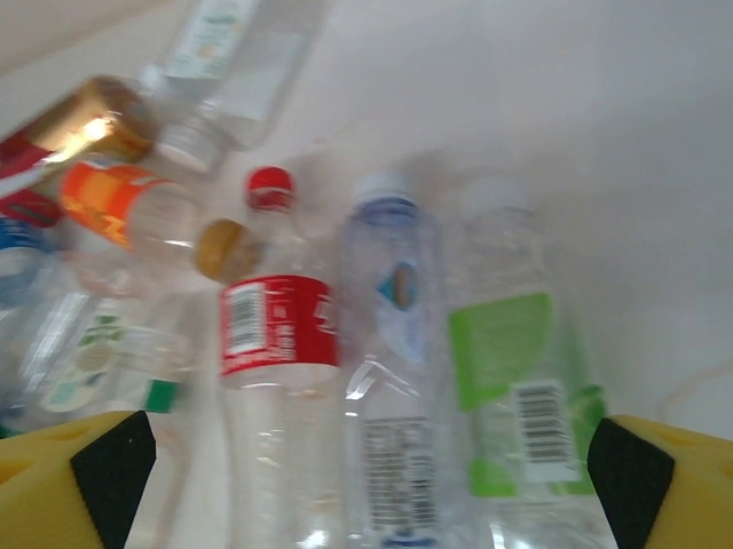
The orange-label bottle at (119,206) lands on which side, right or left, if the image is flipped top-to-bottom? Left
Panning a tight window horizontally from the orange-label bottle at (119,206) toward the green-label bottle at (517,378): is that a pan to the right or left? Right
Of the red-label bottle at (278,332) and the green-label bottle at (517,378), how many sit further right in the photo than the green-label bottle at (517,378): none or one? None
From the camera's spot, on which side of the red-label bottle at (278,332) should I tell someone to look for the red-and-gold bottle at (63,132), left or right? Left
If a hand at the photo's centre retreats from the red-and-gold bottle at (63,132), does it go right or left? Right
